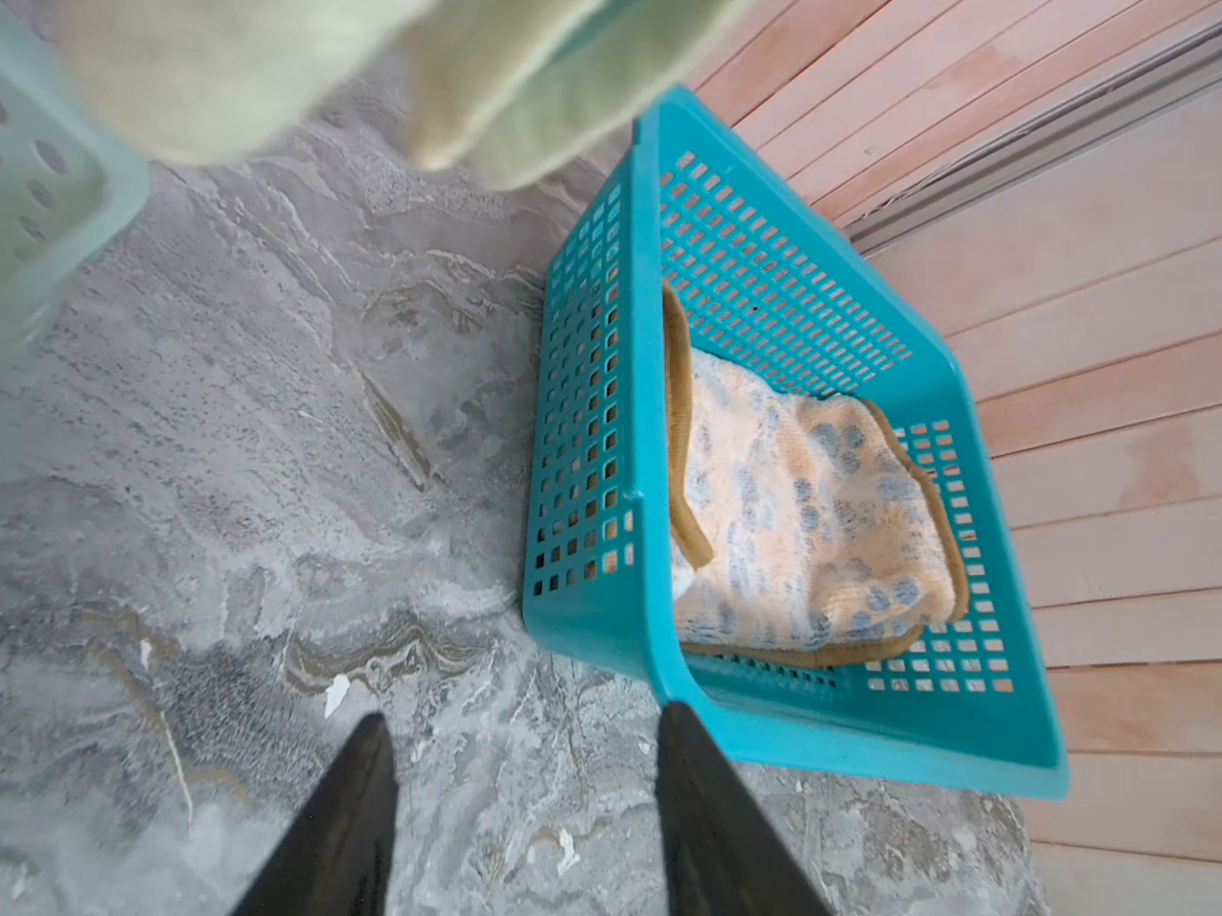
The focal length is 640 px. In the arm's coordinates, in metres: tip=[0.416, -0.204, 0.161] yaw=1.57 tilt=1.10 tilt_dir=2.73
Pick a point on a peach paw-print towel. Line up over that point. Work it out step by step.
Peach paw-print towel: at (808, 508)
Spot straight below the gripper: (215, 747)
Gap right in the image: about 0.340 m
Gap up in the image: about 0.126 m
Image right, in the arm's axes = (cos(yaw), sin(yaw)) = (cos(1.57), sin(1.57)) = (0.001, 1.000)
Image up, in the arm's axes = (-sin(yaw), cos(yaw)) = (-1.000, 0.001)
Move = gap right * image right + gap up * image up = 0.340 * (0.001, 1.000) + 0.126 * (-1.000, 0.001) = (-0.126, 0.340) m
New position = tip + move = (0.416, -0.204) + (-0.126, 0.340) = (0.290, 0.136) m
Length of the move = sqrt((-0.126)^2 + 0.340^2) = 0.363 m
Lined up to begin with (within 0.02 m)? 0.363 >= 0.02, so no
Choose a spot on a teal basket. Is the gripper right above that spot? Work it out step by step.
Teal basket: at (580, 429)
Spot straight below the gripper: (215, 747)
Gap right in the image: about 0.107 m
Gap up in the image: about 0.107 m
Image right, in the arm's axes = (cos(yaw), sin(yaw)) = (cos(1.57), sin(1.57)) = (0.001, 1.000)
Image up, in the arm's axes = (-sin(yaw), cos(yaw)) = (-1.000, 0.001)
Move = gap right * image right + gap up * image up = 0.107 * (0.001, 1.000) + 0.107 * (-1.000, 0.001) = (-0.107, 0.107) m
New position = tip + move = (0.416, -0.204) + (-0.107, 0.107) = (0.309, -0.097) m
Length of the move = sqrt((-0.107)^2 + 0.107^2) = 0.151 m
Lined up (within 0.02 m)? 0.151 >= 0.02, so no
